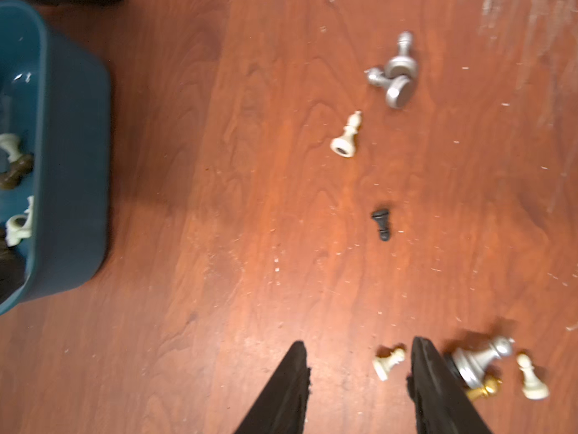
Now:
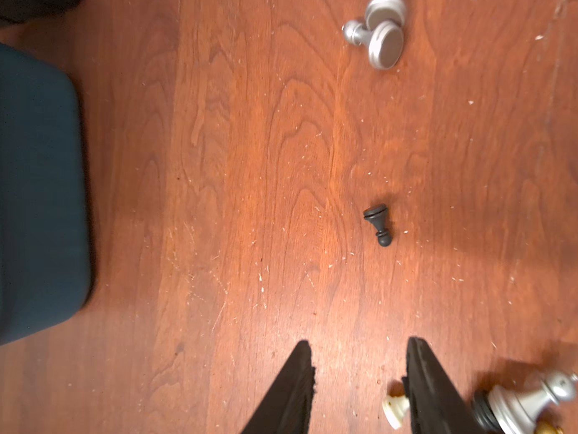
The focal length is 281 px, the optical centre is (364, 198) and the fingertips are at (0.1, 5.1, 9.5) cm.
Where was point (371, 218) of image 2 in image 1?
[377, 218]
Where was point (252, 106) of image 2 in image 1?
[282, 118]
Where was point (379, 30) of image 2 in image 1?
[398, 81]
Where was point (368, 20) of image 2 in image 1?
[389, 71]
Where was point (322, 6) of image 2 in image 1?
[350, 51]
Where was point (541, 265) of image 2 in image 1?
[495, 263]
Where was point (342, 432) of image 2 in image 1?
[336, 388]
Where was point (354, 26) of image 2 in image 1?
[376, 72]
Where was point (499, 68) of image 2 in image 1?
[477, 121]
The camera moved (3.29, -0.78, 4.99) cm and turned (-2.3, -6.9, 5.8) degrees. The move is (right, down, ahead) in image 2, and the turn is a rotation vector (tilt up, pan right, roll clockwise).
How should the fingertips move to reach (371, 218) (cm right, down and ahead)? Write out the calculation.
Same point in image 1: (377, 218)
Lens distortion: small
With the camera's turn undone = (377, 218) rotated by (2.3, 6.9, -5.8) degrees = (413, 204)
Shift in x = 413 - 371 = 42 px
Pixels from centre = 413 - 364 = 49 px
Depth = (focal length * move right - pixels from centre * move ahead) / shift = (281 * 3.29 - 49 * 4.99) / 42 = (924.49 - 244.51) / 42 = 679.98 / 42 = 16.2 cm
Right of the camera = (x - centre x) * depth / focal length = (371 - 364) * 16.2 / 281 = 0.4 cm
Down from the camera = (y - centre y) * depth / focal length = (218 - 198) * 16.2 / 281 = 1.2 cm
Offset = (right, down, depth) - fingertips = (0.4, 1.2, 16.2) - (0.1, 5.1, 9.5) = (0.3, -3.9, 6.7) cm
Between the fingers? no
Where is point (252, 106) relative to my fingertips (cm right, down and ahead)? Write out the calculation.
Same point in image 1: (282, 118)
Lens distortion: small
With the camera's turn undone = (282, 118) rotated by (2.3, 6.9, -5.8) degrees = (309, 115)
Shift in x = 309 - 252 = 57 px
Pixels from centre = 309 - 364 = -55 px
Depth = (focal length * move right - pixels from centre * move ahead) / shift = (281 * 3.29 - (-55) * 4.99) / 57 = (924.49 - (-274.45)) / 57 = 1198.94 / 57 = 21.0 cm
Right of the camera ≈ -8.4 cm
Down from the camera ≈ -6.5 cm
Offset = (right, down, depth) - fingertips = (-8.4, -6.5, 21.0) - (0.1, 5.1, 9.5) = (-8.5, -11.6, 11.5) cm
Between the fingers? no
